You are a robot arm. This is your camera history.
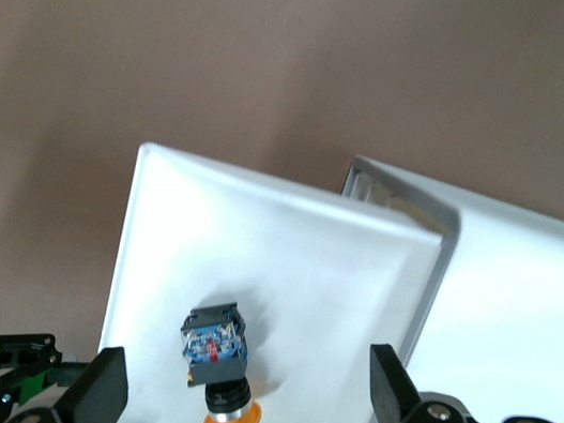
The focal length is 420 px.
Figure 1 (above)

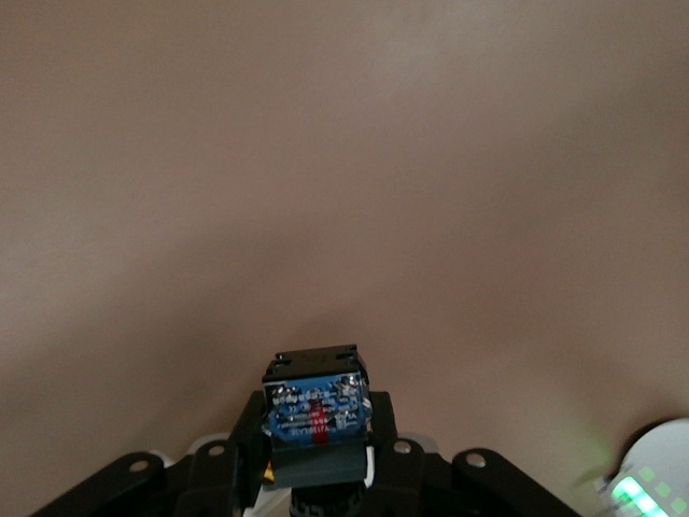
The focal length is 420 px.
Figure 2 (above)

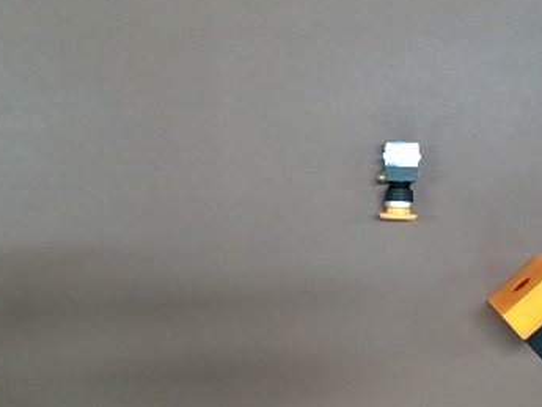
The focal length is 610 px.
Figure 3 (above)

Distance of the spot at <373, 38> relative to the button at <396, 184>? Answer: My estimate is 0.145m.
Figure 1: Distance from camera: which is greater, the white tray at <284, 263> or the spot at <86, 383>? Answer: My answer is the white tray at <284, 263>.
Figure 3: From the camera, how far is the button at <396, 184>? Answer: Approximately 0.597m.
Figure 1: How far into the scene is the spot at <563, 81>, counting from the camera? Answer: Its depth is about 0.438m.
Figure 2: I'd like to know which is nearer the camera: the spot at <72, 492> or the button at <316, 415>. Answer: Should be the spot at <72, 492>.
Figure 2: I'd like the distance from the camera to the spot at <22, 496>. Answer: Depth: 0.528m.
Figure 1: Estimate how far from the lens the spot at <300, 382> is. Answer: Close to 0.283m.
